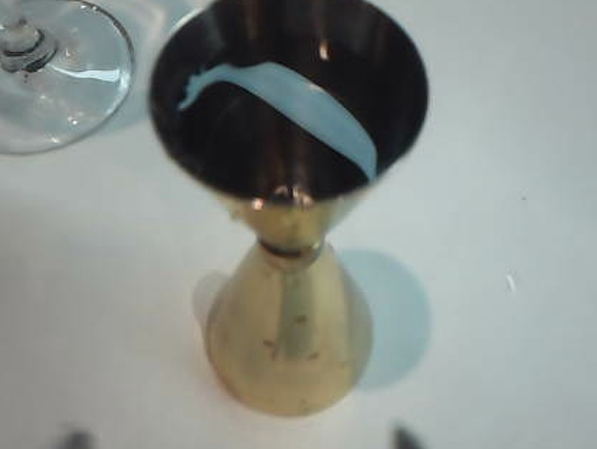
Which is more close to camera, the spot at pixel <118, 97> or the spot at pixel <587, 314>?
The spot at pixel <587, 314>.
Which is more close to camera, the spot at pixel <550, 320> or the spot at pixel <53, 49>?
The spot at pixel <550, 320>.
Which is more close to camera, the spot at pixel <35, 336> or the spot at pixel <469, 101>?
The spot at pixel <35, 336>.
Where along the depth axis is the spot at pixel <176, 216>, counting from the camera? [inches]
8.9 inches.
Measure the straight-line distance from the spot at pixel <35, 336> to the spot at pixel <550, 320>. [inches]
6.4 inches.
Now find how far the spot at pixel <469, 101> is from the spot at pixel <587, 314>. [inches]
3.5 inches.
Quick check: how far is the spot at pixel <118, 97> from the spot at pixel <53, 49>? [inches]
1.2 inches.
